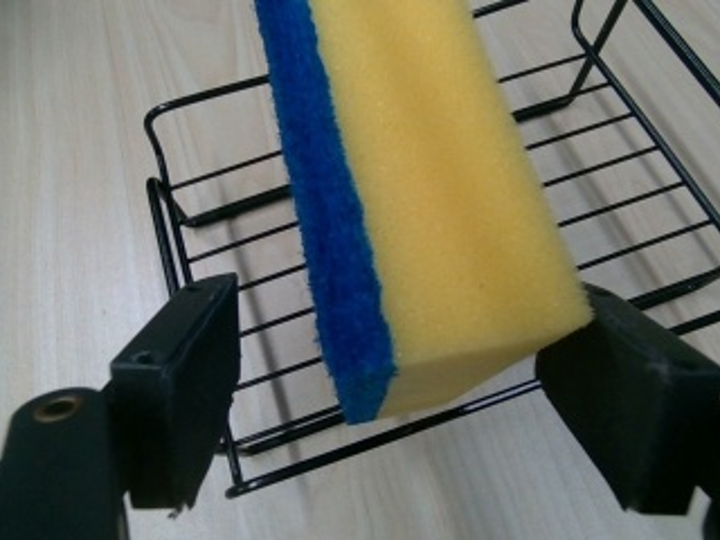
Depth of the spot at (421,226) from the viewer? 66 millimetres from the camera.
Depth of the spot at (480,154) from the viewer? 70 millimetres from the camera.
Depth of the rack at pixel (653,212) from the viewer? 222 millimetres from the camera.
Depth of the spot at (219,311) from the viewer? 87 millimetres from the camera.
